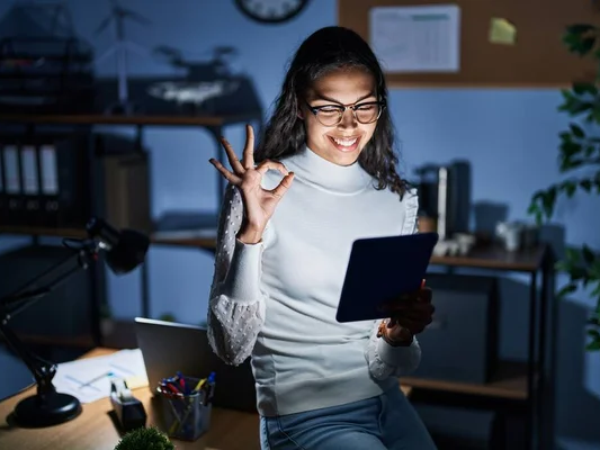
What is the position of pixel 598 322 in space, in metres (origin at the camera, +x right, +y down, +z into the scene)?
(0.85, 0.28, 2.50)

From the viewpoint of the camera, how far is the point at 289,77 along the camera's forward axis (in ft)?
5.71

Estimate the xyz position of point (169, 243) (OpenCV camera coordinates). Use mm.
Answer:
(-453, 64, 3028)

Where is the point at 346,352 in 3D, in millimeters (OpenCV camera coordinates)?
(93, 258, 1763)

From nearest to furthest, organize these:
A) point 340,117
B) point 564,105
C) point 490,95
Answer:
1. point 340,117
2. point 564,105
3. point 490,95

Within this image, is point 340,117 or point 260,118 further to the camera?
point 260,118

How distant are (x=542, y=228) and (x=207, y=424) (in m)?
1.65

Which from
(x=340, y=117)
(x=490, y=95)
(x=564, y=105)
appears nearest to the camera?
(x=340, y=117)

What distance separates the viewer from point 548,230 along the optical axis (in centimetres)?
299

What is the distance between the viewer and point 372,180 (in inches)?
73.5

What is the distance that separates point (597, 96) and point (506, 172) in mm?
561

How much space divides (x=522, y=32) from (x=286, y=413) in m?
1.73

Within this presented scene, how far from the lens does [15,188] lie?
10.3ft

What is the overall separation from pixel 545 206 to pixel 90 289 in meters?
1.68

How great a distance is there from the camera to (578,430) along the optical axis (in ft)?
10.2

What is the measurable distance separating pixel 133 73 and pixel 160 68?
120mm

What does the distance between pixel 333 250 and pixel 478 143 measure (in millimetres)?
1409

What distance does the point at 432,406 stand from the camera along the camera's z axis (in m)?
3.08

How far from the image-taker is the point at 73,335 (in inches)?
127

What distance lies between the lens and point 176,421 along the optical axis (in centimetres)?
173

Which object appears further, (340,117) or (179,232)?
(179,232)

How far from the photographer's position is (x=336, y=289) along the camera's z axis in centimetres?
176

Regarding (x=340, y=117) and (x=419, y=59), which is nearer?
(x=340, y=117)
